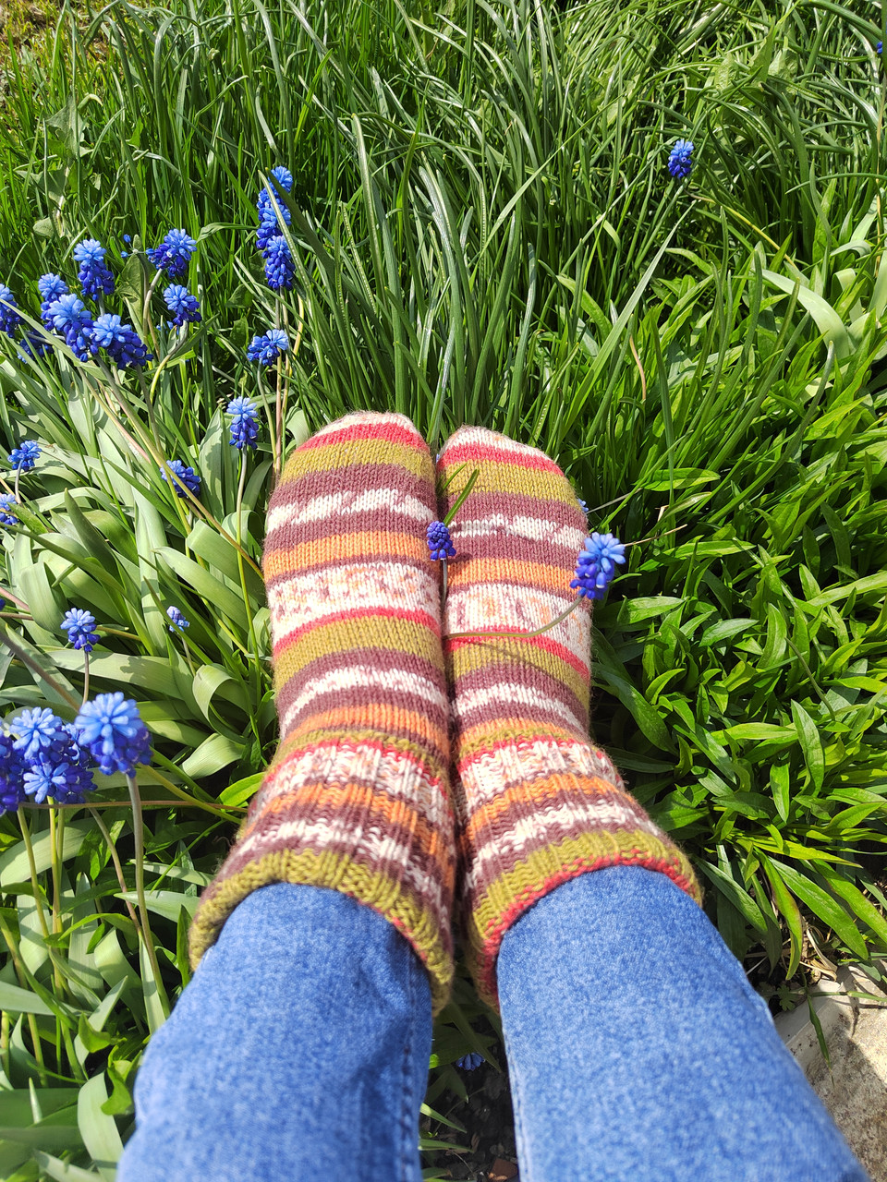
straight-line distance the knitted sock located at 356,692 to the flower stem located at 140,887:
14.0 centimeters.
direct distance the spot at 309,820–the spot at 490,662:
16.2 centimeters.
camera depth of the flower stem located at 140,887:
32.0 centimeters.
